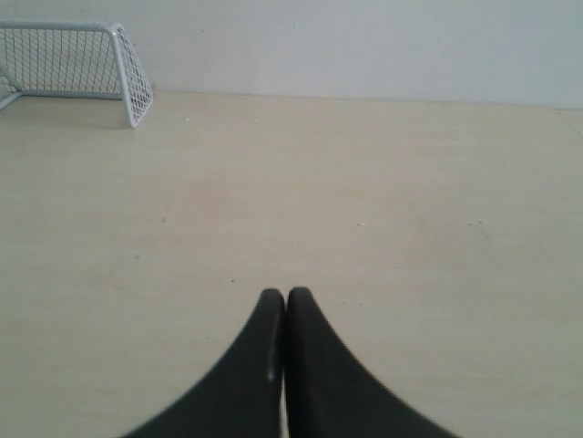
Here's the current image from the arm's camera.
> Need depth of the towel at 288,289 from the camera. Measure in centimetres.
The camera can't see the towel from here.
